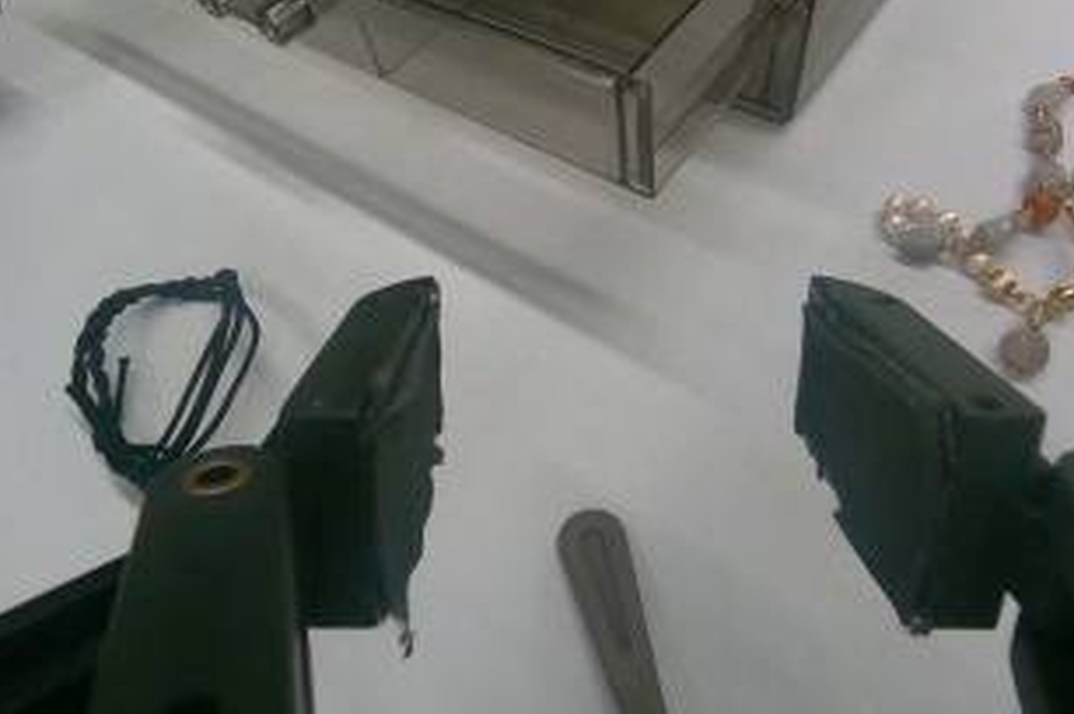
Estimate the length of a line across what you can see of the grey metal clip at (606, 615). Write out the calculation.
Actual span ≈ 1.0 cm
Edge pixels: (586, 621), (640, 607)
Span in pixels = √((640 - 586)² + (621 - 607)²) = 56 px
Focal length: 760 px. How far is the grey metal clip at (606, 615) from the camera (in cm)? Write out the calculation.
Distance = focal length · actual span / span in pixels = 760 · 1.0 / 56 = 13.6 cm
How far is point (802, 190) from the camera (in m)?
0.20
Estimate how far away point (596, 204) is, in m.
0.20
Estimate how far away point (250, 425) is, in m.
0.17
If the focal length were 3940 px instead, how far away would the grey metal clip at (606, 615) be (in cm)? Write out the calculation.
Distance = focal length · actual span / span in pixels = 3940 · 1.0 / 56 = 70.4 cm
